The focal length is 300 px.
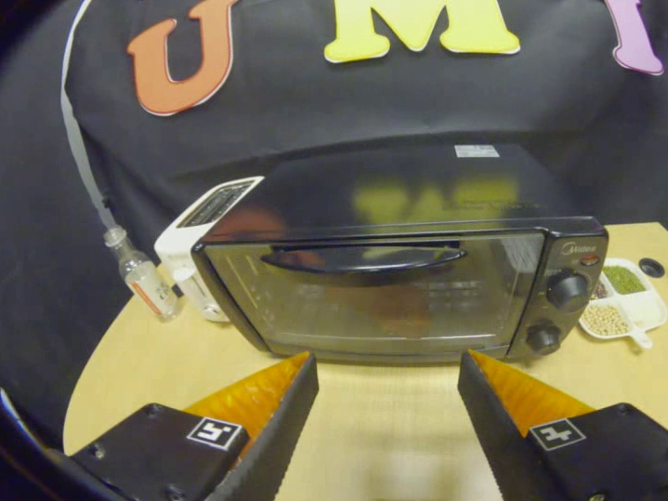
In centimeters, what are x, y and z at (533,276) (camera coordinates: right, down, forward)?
(14.6, 2.4, 18.5)

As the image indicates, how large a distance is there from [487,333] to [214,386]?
34.0 cm

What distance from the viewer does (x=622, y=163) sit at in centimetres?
38.4

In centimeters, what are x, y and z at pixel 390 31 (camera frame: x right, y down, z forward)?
(7.2, -44.1, 37.8)

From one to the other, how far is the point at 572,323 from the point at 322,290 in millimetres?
233

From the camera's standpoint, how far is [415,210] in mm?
214

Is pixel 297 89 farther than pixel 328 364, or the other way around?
pixel 297 89

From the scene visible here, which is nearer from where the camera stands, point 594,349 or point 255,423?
point 255,423

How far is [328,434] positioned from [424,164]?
1.128 ft

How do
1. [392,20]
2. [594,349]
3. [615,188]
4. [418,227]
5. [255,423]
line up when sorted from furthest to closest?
[615,188], [392,20], [594,349], [418,227], [255,423]

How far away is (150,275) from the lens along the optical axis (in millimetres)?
424

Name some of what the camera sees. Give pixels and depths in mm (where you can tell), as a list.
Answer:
- small clear bottle [143,275]
- curved dark handle [361,257]: 199 mm
- white boxy appliance [179,243]: 342 mm
- black toaster oven [398,275]
- pale wooden table [385,442]: 231 mm
- white divided dish [626,303]: 244 mm

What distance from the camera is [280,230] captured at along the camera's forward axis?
0.765 ft

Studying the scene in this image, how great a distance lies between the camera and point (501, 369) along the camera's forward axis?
0.110 m

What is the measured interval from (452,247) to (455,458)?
228 millimetres

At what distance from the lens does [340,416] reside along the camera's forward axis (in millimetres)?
272

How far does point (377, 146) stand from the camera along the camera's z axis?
1.655 ft

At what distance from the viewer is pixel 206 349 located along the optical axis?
0.395 m
